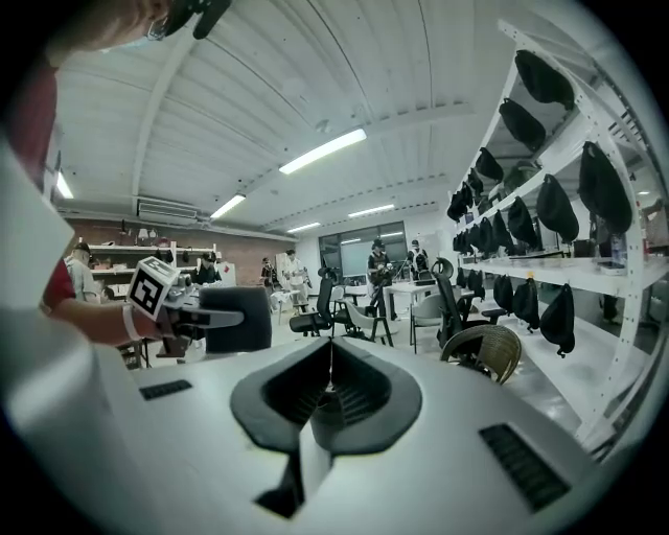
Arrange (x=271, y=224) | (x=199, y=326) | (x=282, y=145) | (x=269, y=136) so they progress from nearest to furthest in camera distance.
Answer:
(x=199, y=326) < (x=269, y=136) < (x=282, y=145) < (x=271, y=224)

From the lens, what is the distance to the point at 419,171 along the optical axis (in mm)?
2760

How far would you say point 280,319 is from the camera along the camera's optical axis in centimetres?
352.7

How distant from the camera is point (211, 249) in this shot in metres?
3.417

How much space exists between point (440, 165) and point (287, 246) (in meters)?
5.175

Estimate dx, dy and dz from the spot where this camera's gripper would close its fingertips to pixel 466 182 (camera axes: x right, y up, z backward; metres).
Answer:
(1.255, 0.790, -1.016)

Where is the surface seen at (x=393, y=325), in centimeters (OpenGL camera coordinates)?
(67.0, -72.1, -162.2)

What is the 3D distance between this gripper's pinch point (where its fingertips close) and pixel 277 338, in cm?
296.5

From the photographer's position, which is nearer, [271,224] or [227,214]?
[227,214]

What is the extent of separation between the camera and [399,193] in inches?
140.77

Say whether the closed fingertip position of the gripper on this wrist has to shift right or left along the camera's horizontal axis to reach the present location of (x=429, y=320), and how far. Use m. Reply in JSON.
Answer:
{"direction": "right", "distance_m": 1.081}

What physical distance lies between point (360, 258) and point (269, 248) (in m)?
3.061

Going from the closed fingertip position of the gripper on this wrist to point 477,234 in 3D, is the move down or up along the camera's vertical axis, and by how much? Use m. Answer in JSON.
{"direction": "up", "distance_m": 0.280}

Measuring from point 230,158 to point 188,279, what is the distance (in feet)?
8.626

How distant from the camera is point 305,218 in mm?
4562

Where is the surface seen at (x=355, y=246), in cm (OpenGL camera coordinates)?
(70.4, 46.6, -487.3)

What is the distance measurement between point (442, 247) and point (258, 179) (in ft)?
16.389

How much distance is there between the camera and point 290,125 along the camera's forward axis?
5.105 feet

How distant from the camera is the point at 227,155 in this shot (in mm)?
1791

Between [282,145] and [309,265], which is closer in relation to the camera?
[282,145]

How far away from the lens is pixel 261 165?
2.212 m

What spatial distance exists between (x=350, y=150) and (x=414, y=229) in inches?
128.15

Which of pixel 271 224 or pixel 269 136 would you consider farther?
pixel 271 224

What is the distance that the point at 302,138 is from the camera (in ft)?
5.899

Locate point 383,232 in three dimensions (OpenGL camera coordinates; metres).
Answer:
(1.522, 0.873, -4.662)

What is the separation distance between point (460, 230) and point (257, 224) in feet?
17.124

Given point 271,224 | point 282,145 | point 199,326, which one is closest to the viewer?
point 199,326
